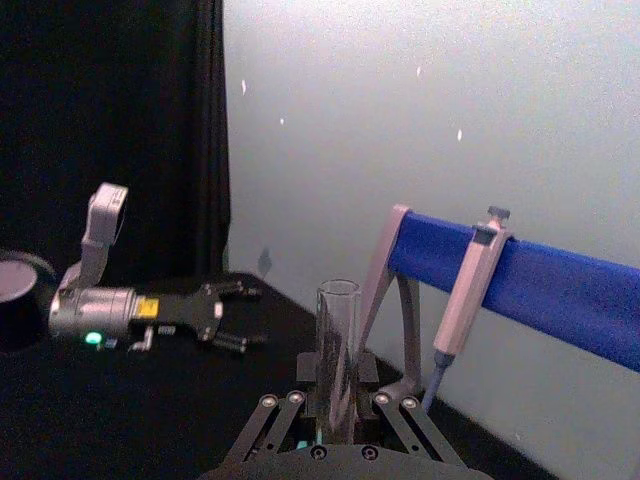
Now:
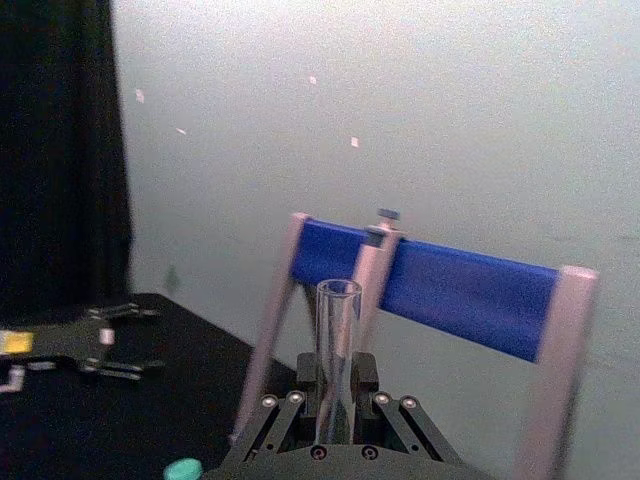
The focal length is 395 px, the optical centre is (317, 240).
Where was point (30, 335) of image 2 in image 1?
[157, 301]
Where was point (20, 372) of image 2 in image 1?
[150, 333]
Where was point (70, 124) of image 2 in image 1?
[182, 114]
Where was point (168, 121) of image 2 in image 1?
[269, 111]
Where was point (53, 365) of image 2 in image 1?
[174, 330]
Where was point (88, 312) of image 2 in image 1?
[203, 286]
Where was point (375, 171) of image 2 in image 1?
[480, 165]
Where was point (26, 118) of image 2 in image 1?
[148, 109]
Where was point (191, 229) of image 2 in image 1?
[286, 215]
